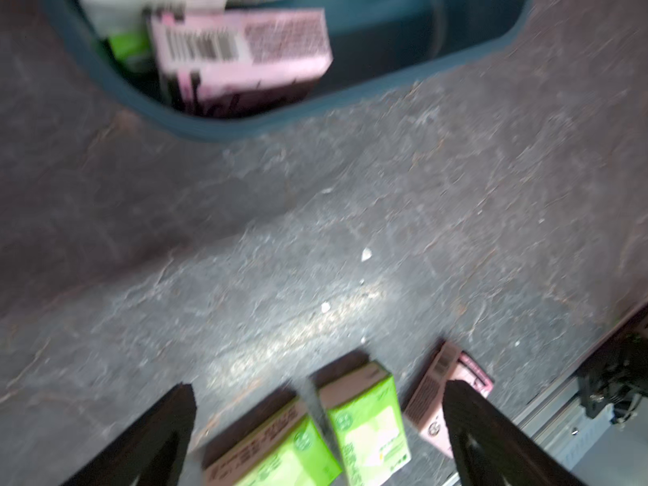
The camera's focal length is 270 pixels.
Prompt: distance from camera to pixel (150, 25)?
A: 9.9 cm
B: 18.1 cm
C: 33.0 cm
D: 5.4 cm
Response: A

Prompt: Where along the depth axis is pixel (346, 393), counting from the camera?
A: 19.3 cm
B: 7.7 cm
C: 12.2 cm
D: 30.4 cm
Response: A

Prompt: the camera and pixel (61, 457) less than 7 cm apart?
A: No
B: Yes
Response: A

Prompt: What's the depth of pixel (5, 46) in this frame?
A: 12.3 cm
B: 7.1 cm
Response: A

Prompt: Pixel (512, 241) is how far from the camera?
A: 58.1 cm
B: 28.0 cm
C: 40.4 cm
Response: B

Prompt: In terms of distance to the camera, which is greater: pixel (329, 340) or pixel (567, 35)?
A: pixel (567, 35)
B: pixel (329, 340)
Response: A

